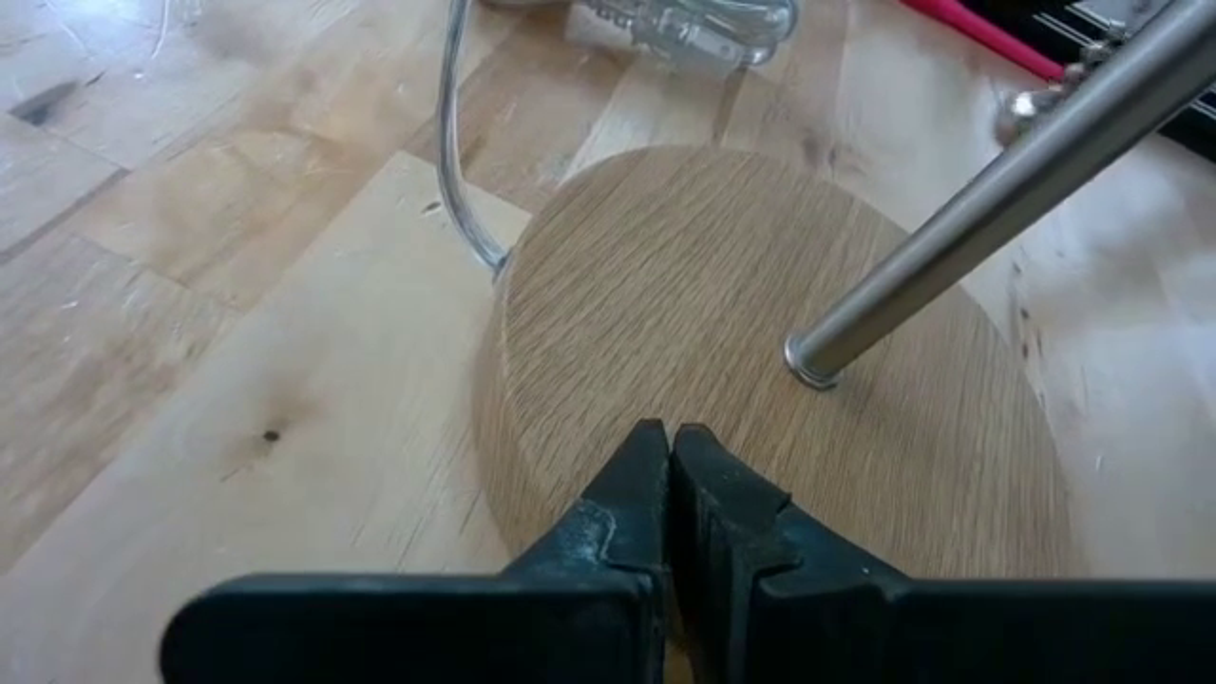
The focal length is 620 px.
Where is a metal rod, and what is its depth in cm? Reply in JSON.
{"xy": [1159, 73], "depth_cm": 8.0}
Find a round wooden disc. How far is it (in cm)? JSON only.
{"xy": [694, 247], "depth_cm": 14.8}
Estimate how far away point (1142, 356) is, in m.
0.233
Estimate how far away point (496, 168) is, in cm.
17.0
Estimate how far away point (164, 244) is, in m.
0.130
